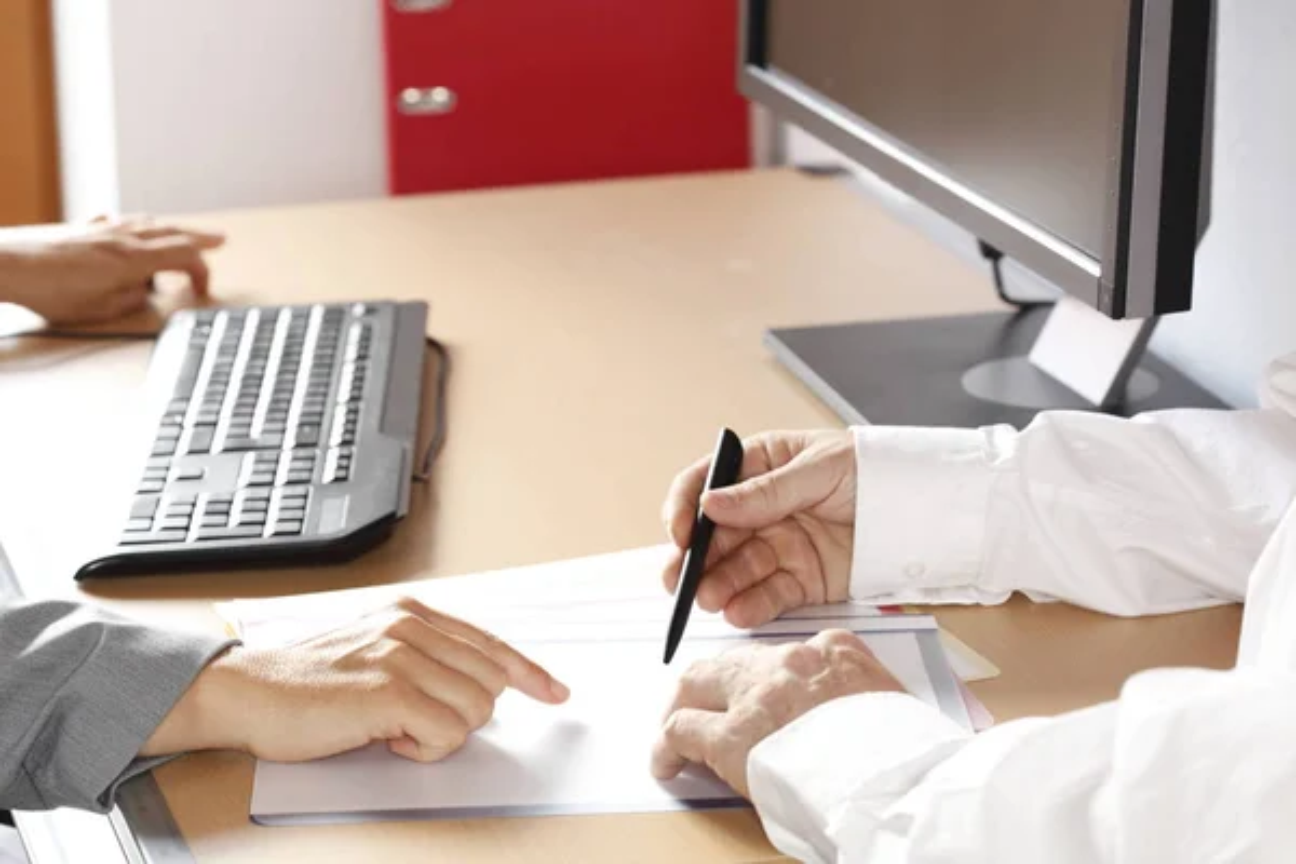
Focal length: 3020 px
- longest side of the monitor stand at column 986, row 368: 0.3 metres
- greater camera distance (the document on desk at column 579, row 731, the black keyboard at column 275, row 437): the black keyboard
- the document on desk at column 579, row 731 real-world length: 0.3 metres
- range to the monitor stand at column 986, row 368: 2.0 metres
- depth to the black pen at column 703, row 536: 1.6 metres
